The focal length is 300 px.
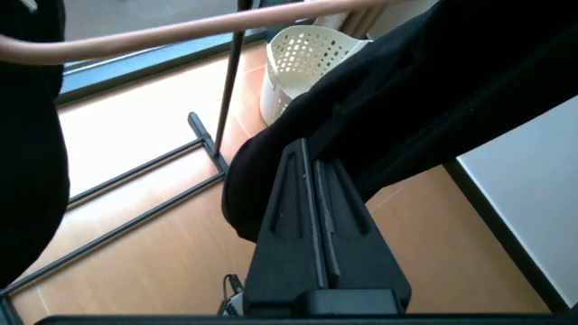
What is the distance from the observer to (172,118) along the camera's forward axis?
119.7 centimetres

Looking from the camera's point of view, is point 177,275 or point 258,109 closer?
point 177,275

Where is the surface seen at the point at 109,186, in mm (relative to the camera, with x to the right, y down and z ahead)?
(-625, 88, 1021)

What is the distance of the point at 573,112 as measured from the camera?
101.8 cm

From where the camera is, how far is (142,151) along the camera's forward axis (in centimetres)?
111.1

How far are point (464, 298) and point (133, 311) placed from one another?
131.9cm

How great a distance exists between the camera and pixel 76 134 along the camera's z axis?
3.496ft

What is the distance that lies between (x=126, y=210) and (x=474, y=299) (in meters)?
1.479

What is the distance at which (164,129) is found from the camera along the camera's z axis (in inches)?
46.04

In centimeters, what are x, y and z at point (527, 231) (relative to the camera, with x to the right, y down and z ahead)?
(109.1, 31.9, 131.5)

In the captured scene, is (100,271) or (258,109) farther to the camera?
(258,109)

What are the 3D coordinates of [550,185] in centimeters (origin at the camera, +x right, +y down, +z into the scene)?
(106.0, 9.8, 116.9)

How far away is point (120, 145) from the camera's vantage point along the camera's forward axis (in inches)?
43.13

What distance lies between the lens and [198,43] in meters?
1.320

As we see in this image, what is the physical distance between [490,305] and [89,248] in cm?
162.7

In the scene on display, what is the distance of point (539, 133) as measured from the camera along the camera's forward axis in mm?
1130

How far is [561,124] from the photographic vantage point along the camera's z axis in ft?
3.473

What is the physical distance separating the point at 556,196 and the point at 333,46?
1.084 meters

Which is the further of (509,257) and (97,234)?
(509,257)

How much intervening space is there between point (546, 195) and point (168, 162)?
5.018 ft

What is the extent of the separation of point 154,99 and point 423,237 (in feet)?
4.337
